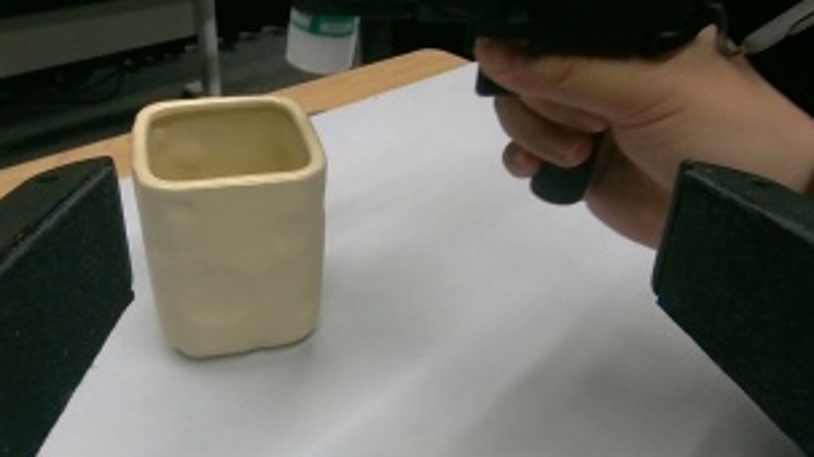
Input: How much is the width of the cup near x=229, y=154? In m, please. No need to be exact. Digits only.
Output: 0.08
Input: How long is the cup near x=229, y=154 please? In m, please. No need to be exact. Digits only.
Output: 0.13
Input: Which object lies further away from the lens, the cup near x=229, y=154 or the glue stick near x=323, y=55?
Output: cup
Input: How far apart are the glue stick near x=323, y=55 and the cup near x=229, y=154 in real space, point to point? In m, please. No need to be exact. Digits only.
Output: 0.10
